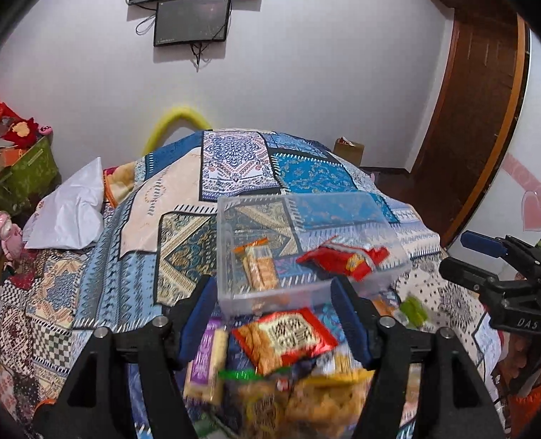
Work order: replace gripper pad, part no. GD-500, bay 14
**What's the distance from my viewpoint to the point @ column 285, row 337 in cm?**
about 21 cm

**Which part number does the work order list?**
Part no. GD-500

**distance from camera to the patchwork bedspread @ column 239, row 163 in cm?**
about 50 cm

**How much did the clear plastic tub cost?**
I can't tell what the tub cost from a photo.

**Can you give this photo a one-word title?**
Snacks

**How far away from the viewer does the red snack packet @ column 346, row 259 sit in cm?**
about 26 cm

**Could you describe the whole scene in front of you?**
I'm looking at a bed covered with a blue and white patchwork spread, with a clear plastic tub holding a couple of packets on it. More colourful packets lie in front of the tub, near my dark gripper fingers. Behind the bed are a pale wall with a dark screen mounted high up and a brown door on the right.

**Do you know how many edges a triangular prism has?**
A triangular prism has nine edges.

